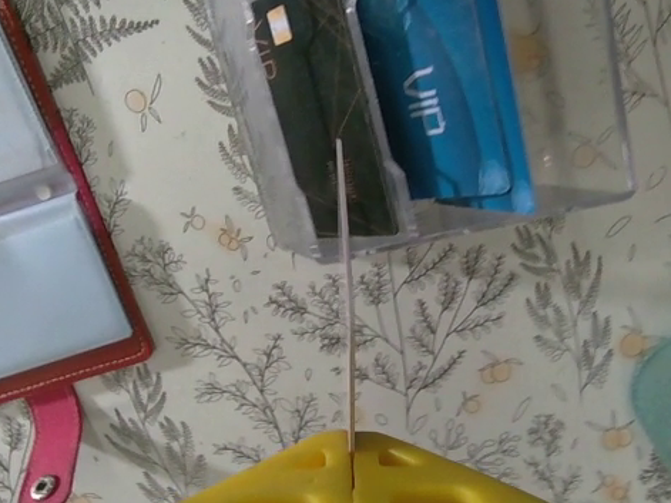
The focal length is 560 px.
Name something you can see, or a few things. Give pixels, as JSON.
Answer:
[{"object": "clear plastic box", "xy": [526, 211]}, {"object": "thin plastic card", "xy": [346, 272]}]

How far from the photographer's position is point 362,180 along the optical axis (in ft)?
0.602

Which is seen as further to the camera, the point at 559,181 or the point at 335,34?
the point at 559,181

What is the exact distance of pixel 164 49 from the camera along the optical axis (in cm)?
21.0

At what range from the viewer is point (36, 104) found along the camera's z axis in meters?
0.207

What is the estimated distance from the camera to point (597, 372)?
0.249 metres

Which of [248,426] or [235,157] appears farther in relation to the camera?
[248,426]

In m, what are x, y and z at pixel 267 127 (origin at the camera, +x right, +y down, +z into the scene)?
(-0.023, -0.042, 0.189)

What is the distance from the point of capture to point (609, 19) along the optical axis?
0.211 metres

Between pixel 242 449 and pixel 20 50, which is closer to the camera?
pixel 20 50

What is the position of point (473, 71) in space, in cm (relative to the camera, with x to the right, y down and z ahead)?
(4.1, -5.3, 16.2)

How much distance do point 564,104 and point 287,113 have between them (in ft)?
0.372

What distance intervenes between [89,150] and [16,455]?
0.472ft

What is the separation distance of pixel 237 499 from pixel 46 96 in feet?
0.637

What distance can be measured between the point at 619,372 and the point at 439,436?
86 mm

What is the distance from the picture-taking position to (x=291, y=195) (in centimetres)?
18.9

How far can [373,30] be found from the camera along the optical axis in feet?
0.589

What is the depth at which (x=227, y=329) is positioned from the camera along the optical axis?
0.239 meters
